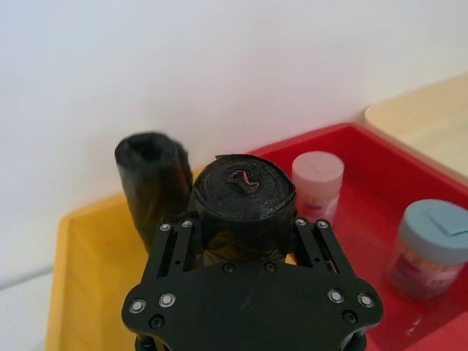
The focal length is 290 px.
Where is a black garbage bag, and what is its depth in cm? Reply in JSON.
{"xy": [243, 197], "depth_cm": 14.6}
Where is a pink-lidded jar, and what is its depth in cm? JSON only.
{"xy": [317, 170], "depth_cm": 29.6}
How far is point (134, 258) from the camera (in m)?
0.325
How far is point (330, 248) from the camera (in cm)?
14.1
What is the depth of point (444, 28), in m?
0.402
